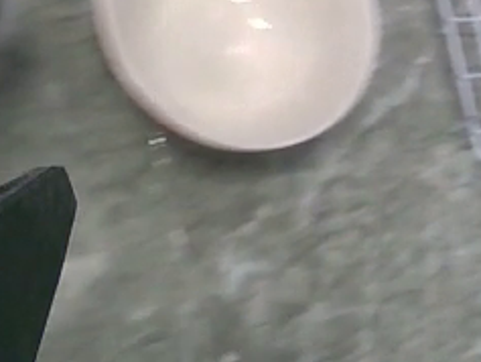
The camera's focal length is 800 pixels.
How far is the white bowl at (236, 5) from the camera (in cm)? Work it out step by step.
Actual size ~ 11.8 cm
Edge pixels: (94, 14), (378, 14)
Size in the image = 378 - 94 = 284 px
Depth = focal length * actual size / size in the image = 800 * 11.8 / 284 = 33.2 cm
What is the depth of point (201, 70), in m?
0.36
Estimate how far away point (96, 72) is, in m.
0.35
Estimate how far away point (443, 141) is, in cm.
41.5
